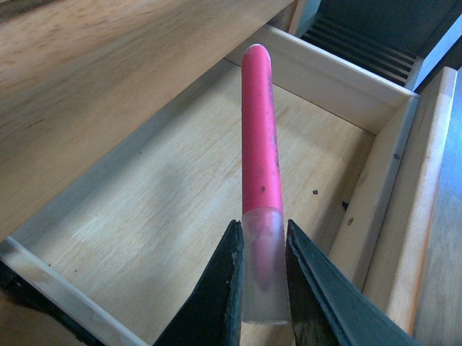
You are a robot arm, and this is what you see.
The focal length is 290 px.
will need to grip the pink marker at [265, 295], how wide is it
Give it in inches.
0.6 inches
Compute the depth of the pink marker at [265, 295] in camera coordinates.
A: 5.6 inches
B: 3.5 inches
B
